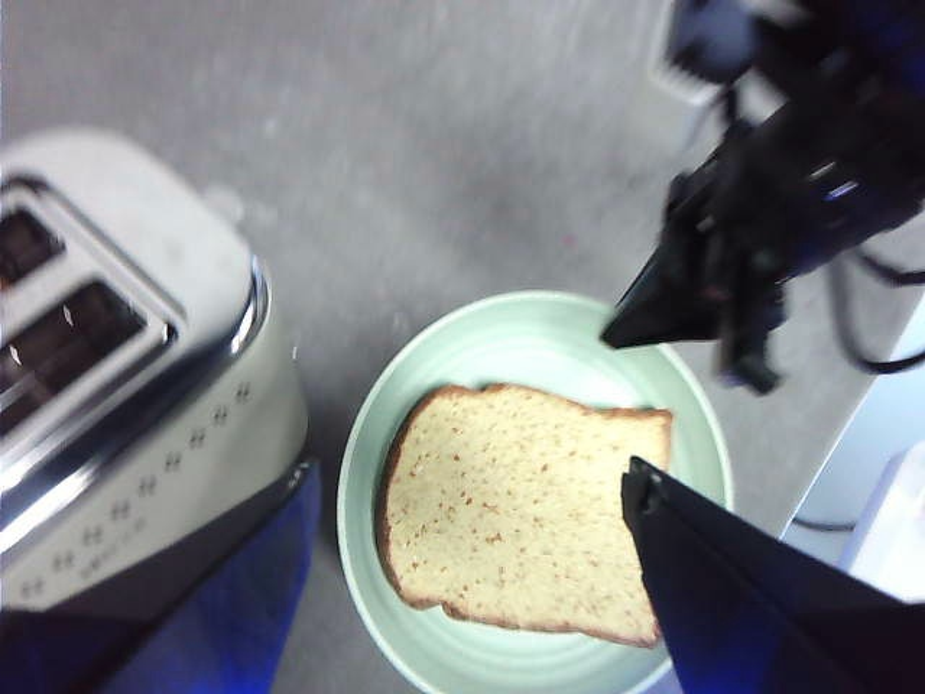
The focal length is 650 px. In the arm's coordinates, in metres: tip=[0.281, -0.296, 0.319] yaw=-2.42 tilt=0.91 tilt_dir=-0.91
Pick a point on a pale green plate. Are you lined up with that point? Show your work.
Pale green plate: at (531, 339)
Going straight down, the gripper lands at: (437, 644)
Gap right in the image ≈ 0.059 m
Gap up in the image ≈ 0.192 m
Image right, in the arm's axes = (cos(yaw), sin(yaw)) = (cos(-2.42), sin(-2.42)) = (-0.751, -0.661)
Image up, in the arm's axes = (-sin(yaw), cos(yaw)) = (0.661, -0.751)
Move = gap right × image right + gap up × image up = 0.059 × (-0.751, -0.661) + 0.192 × (0.661, -0.751) = (0.083, -0.183) m
Target = tip + move = (0.281, -0.296) + (0.083, -0.183) = (0.364, -0.479) m
Distance to move = √(0.083² + (-0.183)²) = 0.201 m
Lined up (within 0.02 m)? 0.201 ≥ 0.02, so no
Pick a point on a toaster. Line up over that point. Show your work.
Toaster: at (155, 415)
Going straight down, the gripper lands at: (437, 644)
Gap right in the image ≈ -0.116 m
Gap up in the image ≈ 0.066 m
Image right, in the arm's axes = (cos(yaw), sin(yaw)) = (cos(-2.42), sin(-2.42)) = (-0.751, -0.661)
Image up, in the arm's axes = (-sin(yaw), cos(yaw)) = (0.661, -0.751)
Move = gap right × image right + gap up × image up = -0.116 × (-0.751, -0.661) + 0.066 × (0.661, -0.751) = (0.131, 0.027) m
Target = tip + move = (0.281, -0.296) + (0.131, 0.027) = (0.412, -0.269) m
Distance to move = √(0.131² + 0.027²) = 0.134 m
Lined up before the move (within 0.02 m)? 0.134 ≥ 0.02, so no
